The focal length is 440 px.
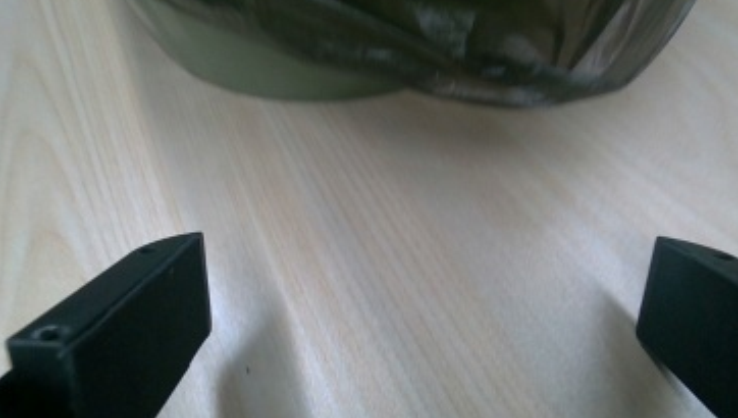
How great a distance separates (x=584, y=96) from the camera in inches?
4.72

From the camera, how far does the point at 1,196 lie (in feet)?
0.440

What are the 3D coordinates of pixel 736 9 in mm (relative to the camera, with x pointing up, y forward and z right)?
(65, 141, 119)

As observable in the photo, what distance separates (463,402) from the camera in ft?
0.303

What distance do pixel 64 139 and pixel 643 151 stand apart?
174 millimetres

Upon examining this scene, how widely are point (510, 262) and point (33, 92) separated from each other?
0.167m

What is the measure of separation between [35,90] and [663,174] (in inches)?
7.90

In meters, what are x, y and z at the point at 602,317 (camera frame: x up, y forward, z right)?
(-0.024, 0.098, 0.053)

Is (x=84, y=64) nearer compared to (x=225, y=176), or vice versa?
(x=225, y=176)

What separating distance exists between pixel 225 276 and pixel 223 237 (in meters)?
0.011

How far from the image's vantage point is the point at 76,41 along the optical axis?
0.549ft

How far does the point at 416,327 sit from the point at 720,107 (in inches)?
4.20

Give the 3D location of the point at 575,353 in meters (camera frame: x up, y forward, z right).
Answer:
(-0.032, 0.095, 0.045)

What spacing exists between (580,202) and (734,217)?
0.119 ft

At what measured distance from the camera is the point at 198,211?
0.405ft

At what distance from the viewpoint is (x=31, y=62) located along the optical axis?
0.164m

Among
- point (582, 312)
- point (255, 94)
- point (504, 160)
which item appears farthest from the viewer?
point (255, 94)

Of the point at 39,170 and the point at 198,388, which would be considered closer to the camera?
the point at 198,388

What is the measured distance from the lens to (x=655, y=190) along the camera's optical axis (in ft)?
0.368

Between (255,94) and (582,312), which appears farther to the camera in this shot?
(255,94)

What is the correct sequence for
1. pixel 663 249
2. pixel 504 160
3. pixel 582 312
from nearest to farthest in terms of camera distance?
pixel 663 249 → pixel 582 312 → pixel 504 160

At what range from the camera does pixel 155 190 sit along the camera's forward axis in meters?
0.129

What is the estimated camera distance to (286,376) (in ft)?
0.324
